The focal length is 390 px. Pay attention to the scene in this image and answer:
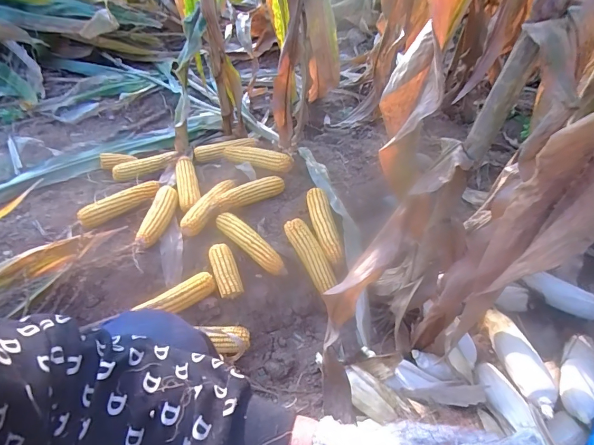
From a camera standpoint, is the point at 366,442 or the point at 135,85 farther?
the point at 135,85

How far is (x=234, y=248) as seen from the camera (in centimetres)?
94.0

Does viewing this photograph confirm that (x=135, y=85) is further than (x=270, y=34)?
No

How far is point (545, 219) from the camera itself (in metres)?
0.42

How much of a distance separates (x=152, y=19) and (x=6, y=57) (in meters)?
0.54

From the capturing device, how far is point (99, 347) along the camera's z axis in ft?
0.92

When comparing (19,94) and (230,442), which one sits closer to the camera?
(230,442)

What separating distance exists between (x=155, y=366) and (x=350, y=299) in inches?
16.07

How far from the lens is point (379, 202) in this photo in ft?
3.39

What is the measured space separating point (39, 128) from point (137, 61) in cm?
44.2

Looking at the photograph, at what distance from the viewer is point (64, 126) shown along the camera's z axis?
1.29 metres

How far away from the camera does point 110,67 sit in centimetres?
146.6

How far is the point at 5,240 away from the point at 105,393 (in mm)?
955

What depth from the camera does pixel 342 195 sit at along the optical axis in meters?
1.09

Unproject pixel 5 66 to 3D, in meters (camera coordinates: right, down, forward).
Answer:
(-1.076, -0.577, 1.432)

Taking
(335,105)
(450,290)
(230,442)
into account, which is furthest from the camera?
(335,105)

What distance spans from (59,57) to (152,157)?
2.256 ft

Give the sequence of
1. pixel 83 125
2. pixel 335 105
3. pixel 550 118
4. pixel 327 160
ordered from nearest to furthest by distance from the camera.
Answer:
pixel 550 118 < pixel 327 160 < pixel 83 125 < pixel 335 105

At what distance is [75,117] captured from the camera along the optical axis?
1.30 m

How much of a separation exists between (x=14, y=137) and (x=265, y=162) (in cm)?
81.2

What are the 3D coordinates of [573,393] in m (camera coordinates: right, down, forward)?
(0.514, 0.318, 0.723)

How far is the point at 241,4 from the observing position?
68.83 inches

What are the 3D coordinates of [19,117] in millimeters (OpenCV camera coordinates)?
(-918, -347, 1287)
